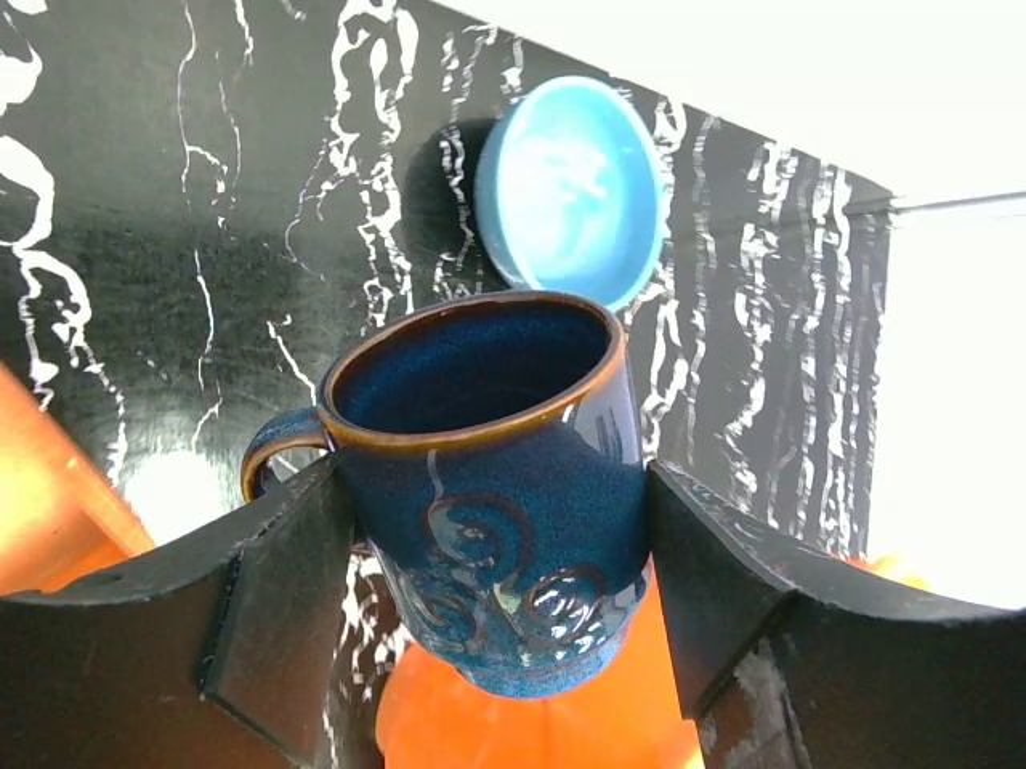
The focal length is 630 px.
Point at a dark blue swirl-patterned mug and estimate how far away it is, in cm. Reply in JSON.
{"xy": [465, 484], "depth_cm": 10.3}
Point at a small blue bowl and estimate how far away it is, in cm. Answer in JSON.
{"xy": [568, 188], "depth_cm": 34.3}
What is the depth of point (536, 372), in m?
0.157
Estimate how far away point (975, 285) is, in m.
0.642
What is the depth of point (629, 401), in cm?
12.2
